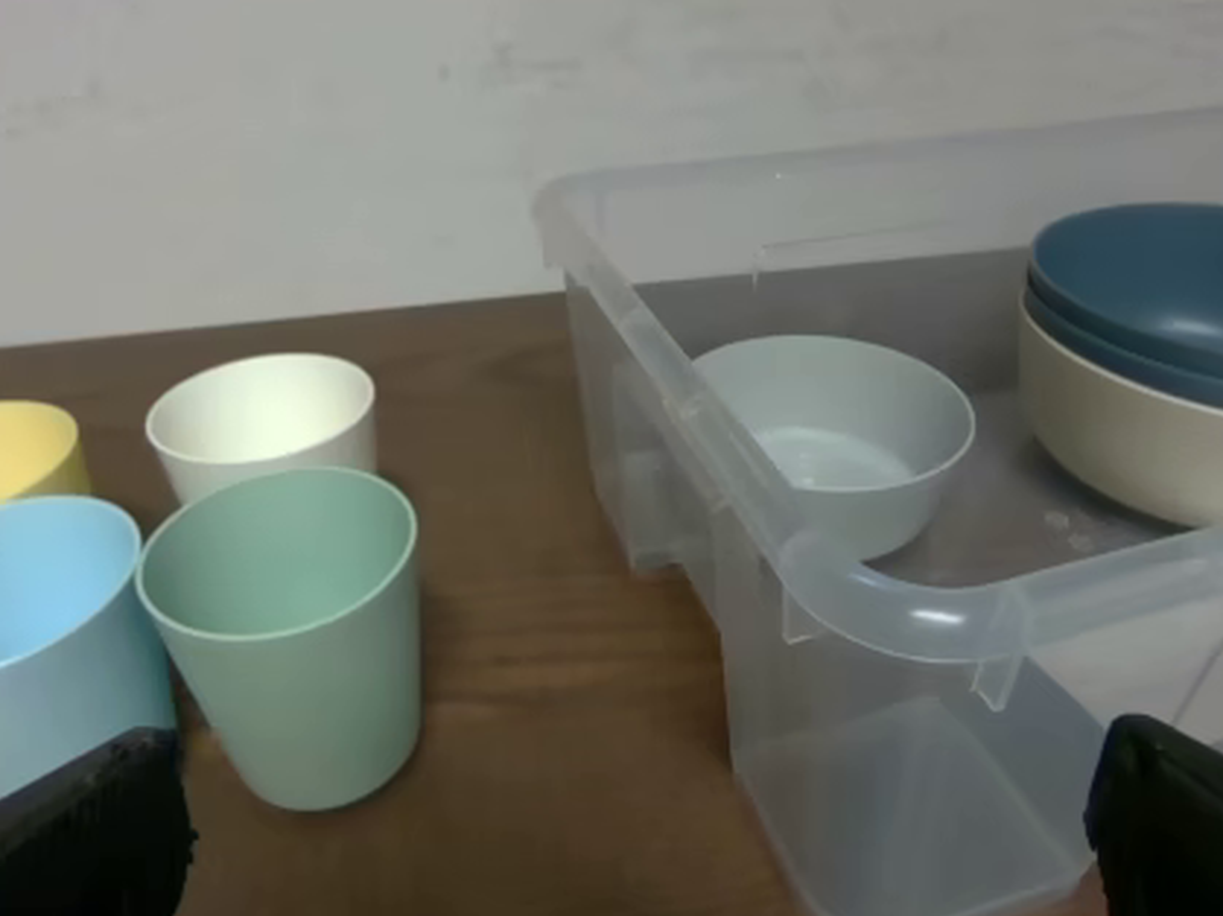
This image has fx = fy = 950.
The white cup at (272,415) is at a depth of 36.5 cm.
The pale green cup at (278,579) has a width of 6.9 cm.
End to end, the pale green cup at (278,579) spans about 10.1 cm.
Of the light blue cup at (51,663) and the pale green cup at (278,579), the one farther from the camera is the pale green cup.
